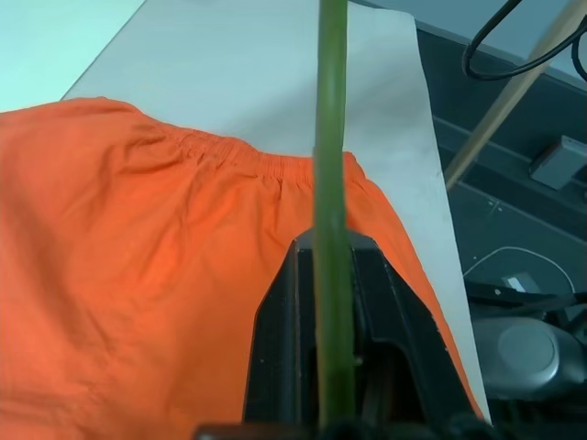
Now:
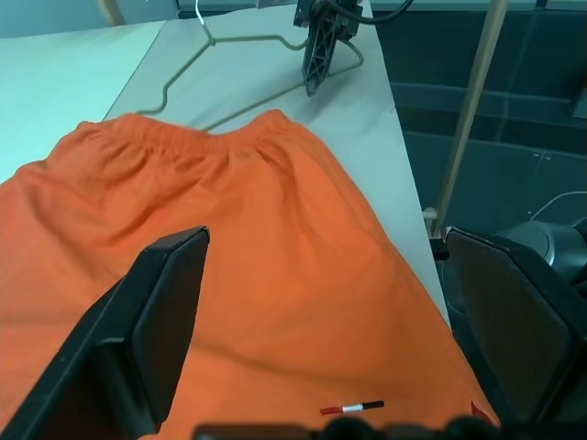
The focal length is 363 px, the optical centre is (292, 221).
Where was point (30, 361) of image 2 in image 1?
out of view
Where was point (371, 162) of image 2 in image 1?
[415, 237]
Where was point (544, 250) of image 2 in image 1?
[548, 357]
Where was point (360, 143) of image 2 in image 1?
[404, 207]
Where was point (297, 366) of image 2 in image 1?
out of view
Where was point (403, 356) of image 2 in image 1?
out of view
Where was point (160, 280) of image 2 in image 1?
on the gripper
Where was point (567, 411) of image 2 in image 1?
on the gripper
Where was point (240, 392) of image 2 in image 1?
out of view
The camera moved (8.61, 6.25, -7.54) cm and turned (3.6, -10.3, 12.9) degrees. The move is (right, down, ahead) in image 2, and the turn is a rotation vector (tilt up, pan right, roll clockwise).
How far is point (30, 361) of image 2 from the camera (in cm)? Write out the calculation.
Match in image 1: out of view, so can't triangulate
Estimated depth ≈ 27.2 cm
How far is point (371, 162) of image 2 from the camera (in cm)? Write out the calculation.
Match in image 1: (415, 237)
Lens distortion: small
Without the rotation = (415, 237) rotated by (-3.6, 10.3, -12.9) degrees = (496, 224)
Disparity in x = 496 − 371 = 125 px
Pixels from centre = 496 − 292 = 204 px
Depth = (focal length × move right − pixels from centre × move ahead) ÷ disparity = (363 × 8.61 − 204 × (-7.54)) ÷ 125 = (3125.43 − (-1538.16)) ÷ 125 = 4663.59 ÷ 125 = 37.3 cm
